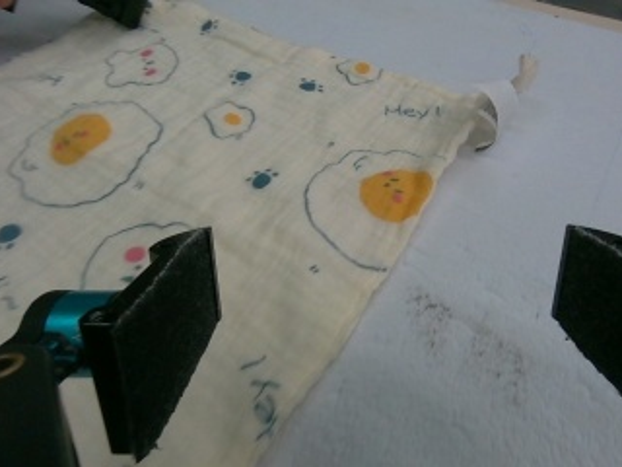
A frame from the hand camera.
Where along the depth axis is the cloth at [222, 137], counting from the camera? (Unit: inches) 9.2 inches
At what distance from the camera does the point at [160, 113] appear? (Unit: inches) 9.9 inches
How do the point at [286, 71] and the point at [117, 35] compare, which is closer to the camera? The point at [286, 71]
